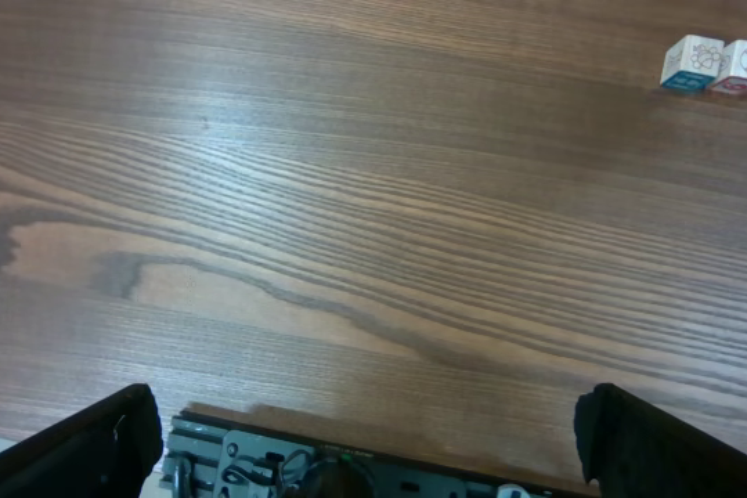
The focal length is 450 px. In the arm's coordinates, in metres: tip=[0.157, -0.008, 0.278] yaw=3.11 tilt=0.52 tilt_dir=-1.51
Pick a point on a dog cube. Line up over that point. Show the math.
Dog cube: at (693, 60)
Going straight down, the gripper lands at: (391, 310)
Offset right in the picture ≈ 0.240 m
Offset up in the picture ≈ 0.206 m
Picture right, in the arm's axes = (cos(yaw), sin(yaw)) = (cos(3.11), sin(3.11)) = (-1.000, 0.032)
Picture up, in the arm's axes = (-sin(yaw), cos(yaw)) = (-0.032, -1.000)
Move = offset right * picture right + offset up * picture up = 0.240 * (-1.000, 0.032) + 0.206 * (-0.032, -1.000) = (-0.247, -0.198) m
Target = tip + move = (0.157, -0.008) + (-0.247, -0.198) = (-0.090, -0.206) m
Distance to move = sqrt((-0.247)^2 + (-0.198)^2) = 0.317 m
Lined up to begin with (within 0.02 m)? 0.317 >= 0.02, so no
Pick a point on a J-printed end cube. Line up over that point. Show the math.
J-printed end cube: at (744, 68)
Going straight down, the gripper lands at: (391, 310)
Offset right in the picture ≈ 0.278 m
Offset up in the picture ≈ 0.198 m
Picture right, in the arm's axes = (cos(yaw), sin(yaw)) = (cos(3.11), sin(3.11)) = (-1.000, 0.032)
Picture up, in the arm's axes = (-sin(yaw), cos(yaw)) = (-0.032, -1.000)
Move = offset right * picture right + offset up * picture up = 0.278 * (-1.000, 0.032) + 0.198 * (-0.032, -1.000) = (-0.284, -0.189) m
Target = tip + move = (0.157, -0.008) + (-0.284, -0.189) = (-0.127, -0.197) m
Distance to move = sqrt((-0.284)^2 + (-0.189)^2) = 0.341 m
Lined up to begin with (within 0.02 m)? 0.341 >= 0.02, so no
